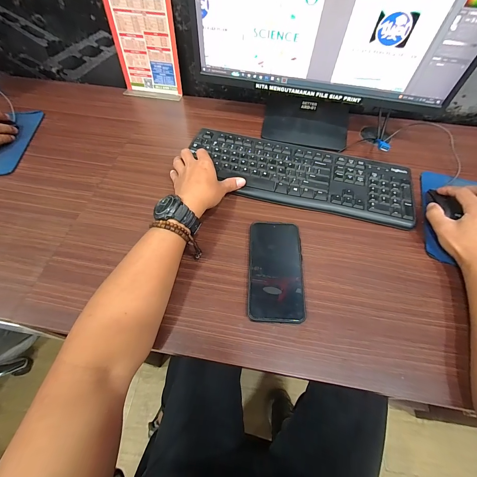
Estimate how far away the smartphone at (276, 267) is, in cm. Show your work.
Opposite edges: (276, 223), (276, 323)
Physical size across the line of sight ≈ 15.1 cm
Apparent size = 323 - 223 = 100 px
Focal length ≈ 240 px
Distance from the camera = focal length × physical size / apparent size = 240 × 15.1 / 100 = 36.2 cm
